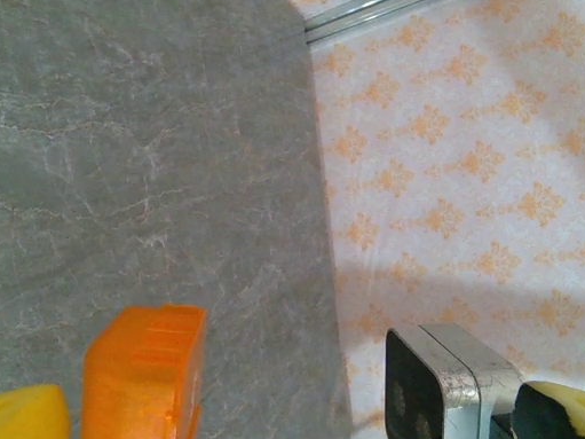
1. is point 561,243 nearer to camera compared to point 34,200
Nope.
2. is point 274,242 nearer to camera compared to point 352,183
Yep.
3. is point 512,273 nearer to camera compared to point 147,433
Nope.
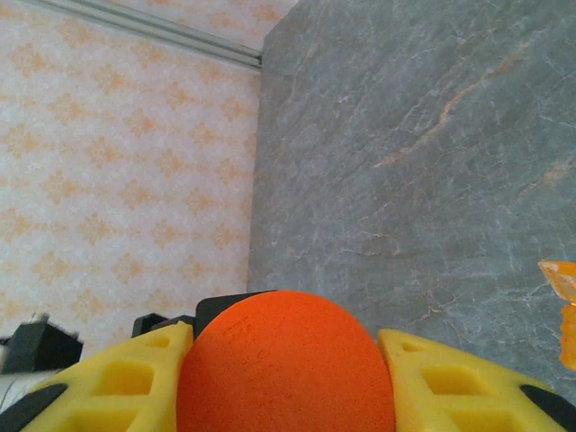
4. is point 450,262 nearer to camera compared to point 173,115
Yep.
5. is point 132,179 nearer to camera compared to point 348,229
Nope.
